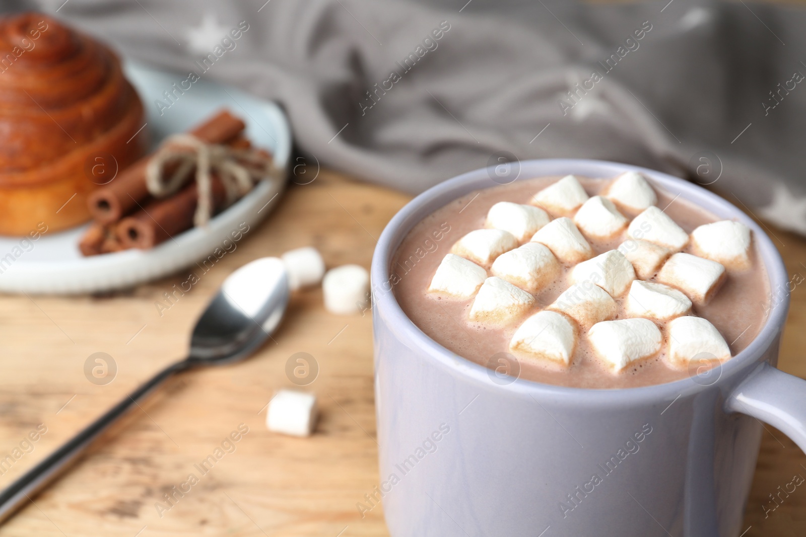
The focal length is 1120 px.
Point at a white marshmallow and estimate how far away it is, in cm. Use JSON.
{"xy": [624, 340], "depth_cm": 21.3}
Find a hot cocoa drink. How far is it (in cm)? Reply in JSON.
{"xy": [584, 282], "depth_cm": 22.5}
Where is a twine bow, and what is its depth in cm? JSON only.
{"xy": [206, 167], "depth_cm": 33.6}
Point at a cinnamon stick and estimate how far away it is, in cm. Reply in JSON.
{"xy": [135, 174], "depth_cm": 33.4}
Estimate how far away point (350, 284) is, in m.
0.315
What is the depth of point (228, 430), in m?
0.284
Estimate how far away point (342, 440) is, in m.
0.282
